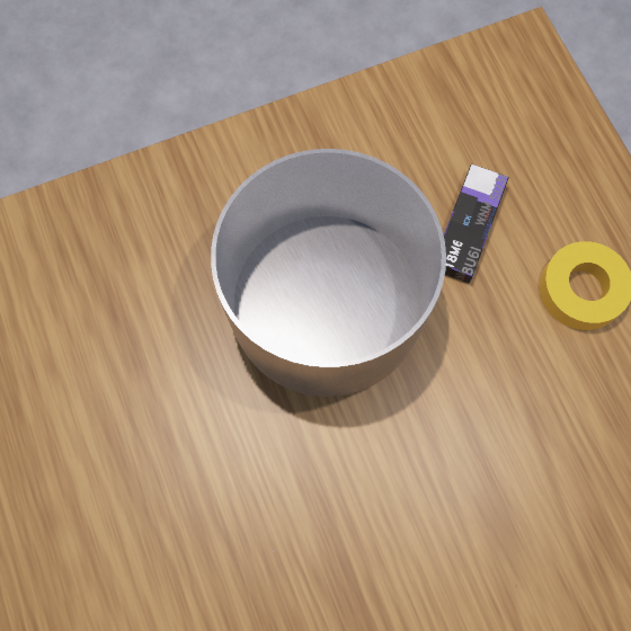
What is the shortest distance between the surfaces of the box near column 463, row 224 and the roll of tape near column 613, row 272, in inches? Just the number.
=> 2.0
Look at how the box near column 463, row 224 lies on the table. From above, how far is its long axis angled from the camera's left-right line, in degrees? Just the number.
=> 68
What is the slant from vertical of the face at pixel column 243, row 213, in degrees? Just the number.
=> 1
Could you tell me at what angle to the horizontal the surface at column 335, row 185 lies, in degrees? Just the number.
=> 89
